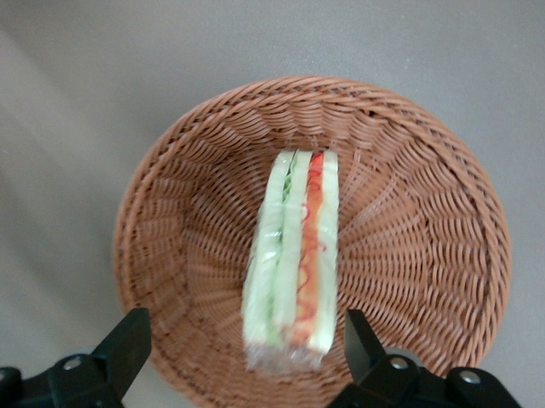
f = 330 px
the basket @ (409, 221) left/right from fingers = 4.8 inches to the right
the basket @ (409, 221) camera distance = 10.6 inches
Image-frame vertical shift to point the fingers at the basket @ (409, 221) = up
